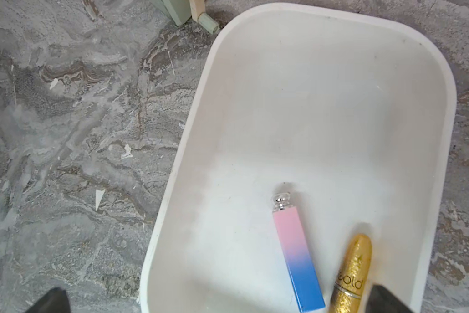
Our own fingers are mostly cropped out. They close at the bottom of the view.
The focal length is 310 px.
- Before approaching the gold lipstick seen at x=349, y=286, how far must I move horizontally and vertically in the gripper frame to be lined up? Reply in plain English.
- Aligning the claw with the gold lipstick seen at x=349, y=286 in the gripper's frame takes 9.5 centimeters to the right and 11.1 centimeters down.
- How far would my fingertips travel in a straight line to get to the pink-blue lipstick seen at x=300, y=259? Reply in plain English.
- Close to 15.9 centimeters.
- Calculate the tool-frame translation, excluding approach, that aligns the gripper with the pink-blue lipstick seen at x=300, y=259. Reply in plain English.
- It's 5.9 centimeters to the right and 10.1 centimeters down in the gripper's frame.
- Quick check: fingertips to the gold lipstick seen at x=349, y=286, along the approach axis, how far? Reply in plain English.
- Looks like 9.4 centimeters.
